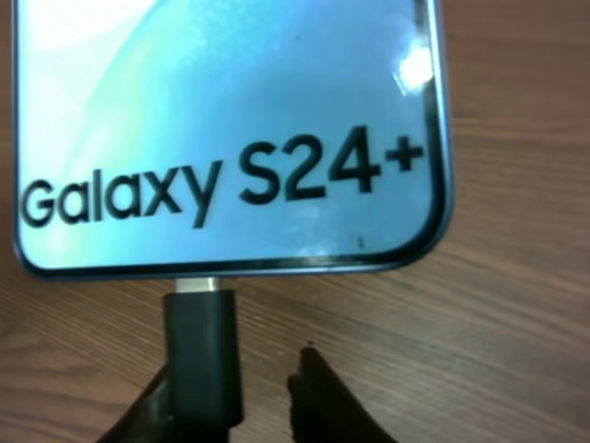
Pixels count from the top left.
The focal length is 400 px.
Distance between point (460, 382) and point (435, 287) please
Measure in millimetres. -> 58 millimeters
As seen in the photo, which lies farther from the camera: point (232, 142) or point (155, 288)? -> point (155, 288)
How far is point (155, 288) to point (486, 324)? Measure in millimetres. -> 221 millimeters
